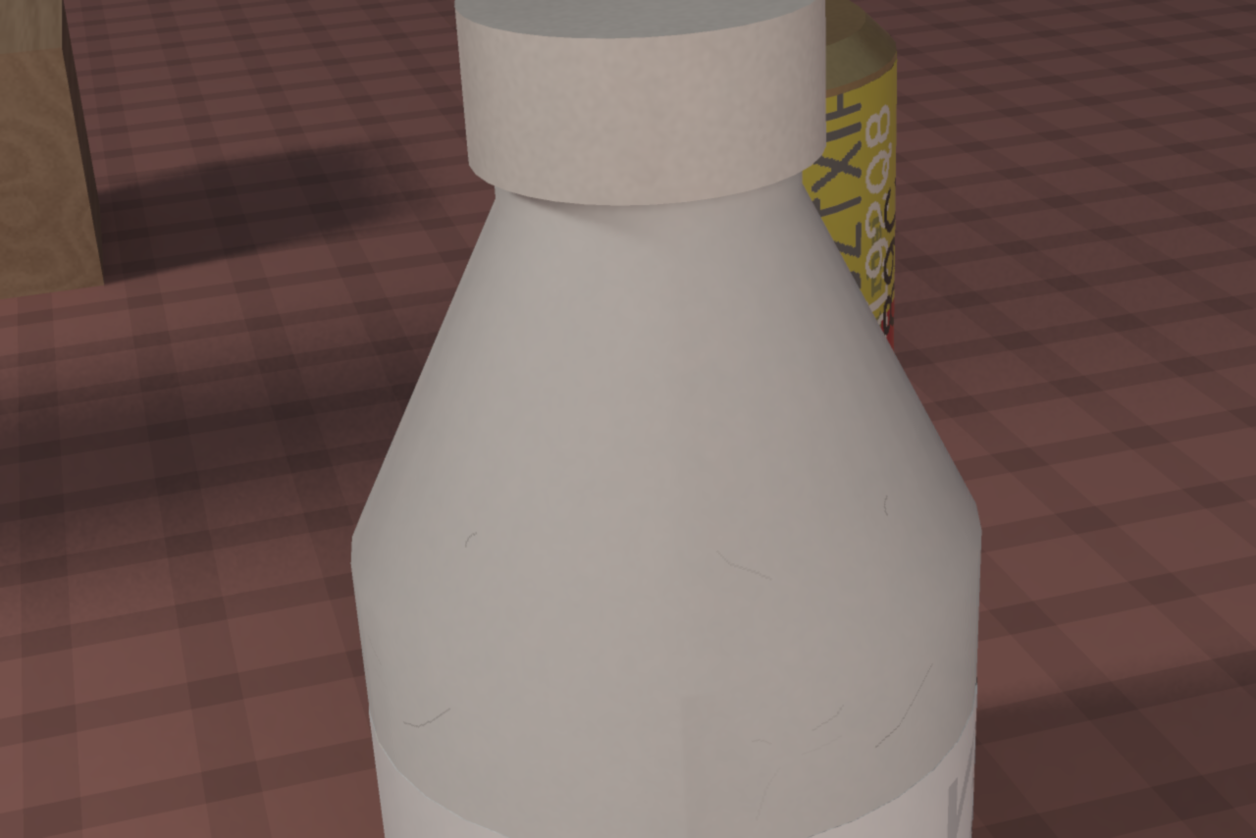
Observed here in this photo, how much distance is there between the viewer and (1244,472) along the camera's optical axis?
415 millimetres

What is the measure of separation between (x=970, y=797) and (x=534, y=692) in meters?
0.050

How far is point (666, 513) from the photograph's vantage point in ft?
0.491

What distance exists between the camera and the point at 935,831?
0.554 ft

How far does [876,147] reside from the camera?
0.245 meters

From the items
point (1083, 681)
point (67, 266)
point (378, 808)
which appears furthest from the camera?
point (67, 266)

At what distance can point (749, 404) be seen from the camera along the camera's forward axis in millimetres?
151

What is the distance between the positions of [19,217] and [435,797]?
1.364 ft

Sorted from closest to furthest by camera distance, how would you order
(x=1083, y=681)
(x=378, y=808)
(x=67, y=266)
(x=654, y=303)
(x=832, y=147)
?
(x=654, y=303) → (x=832, y=147) → (x=378, y=808) → (x=1083, y=681) → (x=67, y=266)

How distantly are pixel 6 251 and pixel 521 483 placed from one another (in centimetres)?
42.8

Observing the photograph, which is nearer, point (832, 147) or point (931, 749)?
point (931, 749)

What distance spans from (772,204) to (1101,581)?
0.243 metres

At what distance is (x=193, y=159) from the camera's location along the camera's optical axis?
0.661 metres

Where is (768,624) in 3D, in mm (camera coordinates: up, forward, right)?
(-16, 151, 11)

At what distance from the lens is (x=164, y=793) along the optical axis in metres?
0.329

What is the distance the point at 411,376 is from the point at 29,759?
169 mm

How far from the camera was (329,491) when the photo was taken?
429mm

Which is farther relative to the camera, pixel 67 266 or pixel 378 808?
pixel 67 266

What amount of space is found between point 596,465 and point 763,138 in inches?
1.13

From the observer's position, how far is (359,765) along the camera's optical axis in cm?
33.3

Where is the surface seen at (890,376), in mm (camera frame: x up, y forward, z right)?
(4, 163, 22)

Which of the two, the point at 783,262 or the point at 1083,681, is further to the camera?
the point at 1083,681

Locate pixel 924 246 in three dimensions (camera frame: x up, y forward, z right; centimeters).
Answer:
(5.0, 55.0, 8.6)
